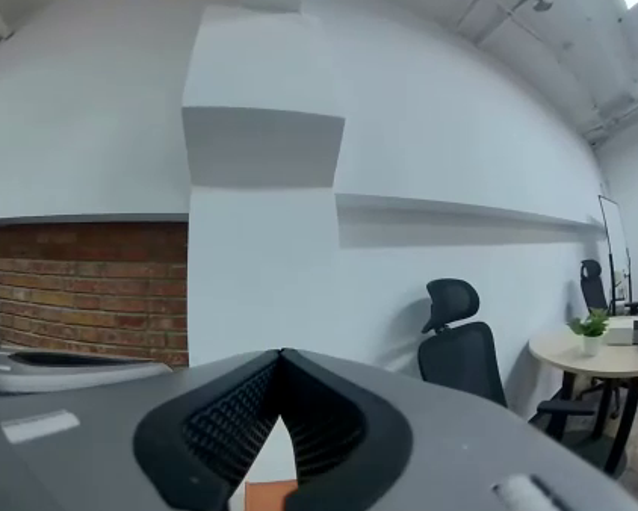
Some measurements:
In this image, the depth of point (x=458, y=372) is roughly 74.9 cm.
The nearer to the camera, of point (x=354, y=251) and point (x=257, y=275), is point (x=257, y=275).
Measured in 3D, the distance from point (x=436, y=145) to point (x=263, y=153) is 77.6 cm.
Relative to the camera, point (x=281, y=162) sits at a depth of 56.9 cm.
